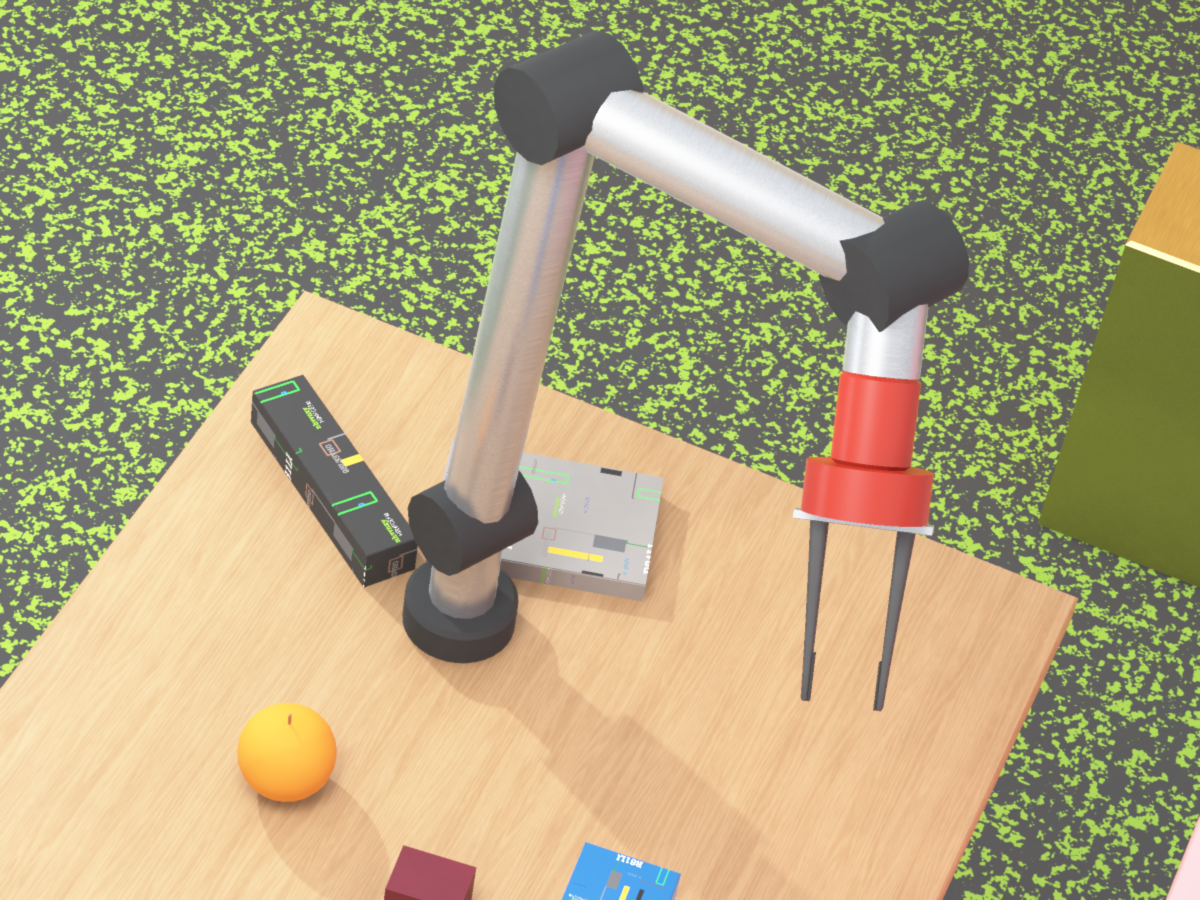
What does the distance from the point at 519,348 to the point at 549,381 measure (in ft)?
4.73

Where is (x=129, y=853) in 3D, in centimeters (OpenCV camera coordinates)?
(-33.8, 29.0, 242.7)

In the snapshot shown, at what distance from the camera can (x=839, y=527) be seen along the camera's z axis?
2734 mm

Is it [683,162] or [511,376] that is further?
[511,376]

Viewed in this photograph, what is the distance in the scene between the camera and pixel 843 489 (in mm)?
2183

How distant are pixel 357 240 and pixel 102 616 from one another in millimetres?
1387

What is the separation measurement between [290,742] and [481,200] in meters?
1.63

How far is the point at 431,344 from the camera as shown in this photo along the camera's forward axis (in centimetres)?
282.3

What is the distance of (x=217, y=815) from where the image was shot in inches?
96.85

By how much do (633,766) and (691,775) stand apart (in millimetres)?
44

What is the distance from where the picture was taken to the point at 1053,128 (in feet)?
13.78

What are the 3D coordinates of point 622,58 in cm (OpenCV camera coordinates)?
(1.5, -25.3, 218.3)

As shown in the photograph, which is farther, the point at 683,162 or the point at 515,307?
the point at 515,307

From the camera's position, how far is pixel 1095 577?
12.071ft

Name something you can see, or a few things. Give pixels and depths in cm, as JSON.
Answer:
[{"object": "box", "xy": [334, 480], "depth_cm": 265.1}]

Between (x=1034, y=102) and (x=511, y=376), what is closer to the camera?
(x=511, y=376)

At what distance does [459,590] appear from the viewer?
254.9 centimetres

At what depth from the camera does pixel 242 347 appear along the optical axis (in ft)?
12.36
